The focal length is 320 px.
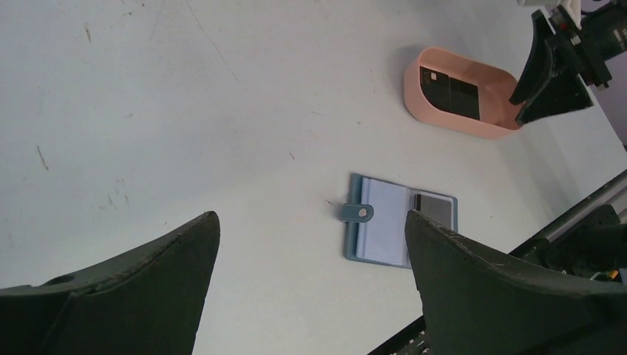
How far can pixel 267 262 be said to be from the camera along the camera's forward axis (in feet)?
1.102

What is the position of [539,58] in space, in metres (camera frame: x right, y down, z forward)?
(0.290, -0.156, 0.406)

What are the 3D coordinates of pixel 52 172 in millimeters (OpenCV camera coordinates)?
(-244, -6, 292)

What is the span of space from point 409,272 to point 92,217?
34.6 cm

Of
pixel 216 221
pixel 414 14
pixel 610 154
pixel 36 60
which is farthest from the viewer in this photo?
pixel 610 154

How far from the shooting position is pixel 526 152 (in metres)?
0.509

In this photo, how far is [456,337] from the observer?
0.315ft

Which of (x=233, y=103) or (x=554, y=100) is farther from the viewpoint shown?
(x=554, y=100)

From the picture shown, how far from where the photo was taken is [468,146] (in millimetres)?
470

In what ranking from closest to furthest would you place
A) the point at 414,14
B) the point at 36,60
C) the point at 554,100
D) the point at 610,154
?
the point at 36,60 → the point at 554,100 → the point at 414,14 → the point at 610,154

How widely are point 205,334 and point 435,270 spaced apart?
10.55 inches

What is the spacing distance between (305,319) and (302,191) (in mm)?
139

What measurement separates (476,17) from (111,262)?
2.131 ft

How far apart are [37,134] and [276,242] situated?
9.88 inches

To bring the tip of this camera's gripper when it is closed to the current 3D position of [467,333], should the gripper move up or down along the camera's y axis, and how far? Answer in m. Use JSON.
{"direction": "down", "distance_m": 0.026}

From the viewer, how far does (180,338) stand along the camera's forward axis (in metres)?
0.104

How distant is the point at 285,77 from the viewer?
39.7 centimetres

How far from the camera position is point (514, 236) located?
458 mm

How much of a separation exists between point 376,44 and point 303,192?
25.1 cm

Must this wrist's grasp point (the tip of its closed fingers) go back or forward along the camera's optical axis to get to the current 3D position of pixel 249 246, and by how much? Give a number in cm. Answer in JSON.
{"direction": "forward", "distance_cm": 18.5}

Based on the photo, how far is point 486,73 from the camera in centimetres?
48.5

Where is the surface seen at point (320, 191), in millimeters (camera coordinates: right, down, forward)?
(6, 14, 375)

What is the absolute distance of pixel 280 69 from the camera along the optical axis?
398 mm

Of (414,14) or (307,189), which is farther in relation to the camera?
(414,14)

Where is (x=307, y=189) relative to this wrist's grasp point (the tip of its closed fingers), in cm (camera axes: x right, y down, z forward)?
(-0.7, -0.5, 22.1)

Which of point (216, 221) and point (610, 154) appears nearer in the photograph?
point (216, 221)

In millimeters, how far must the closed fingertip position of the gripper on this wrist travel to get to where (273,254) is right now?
206
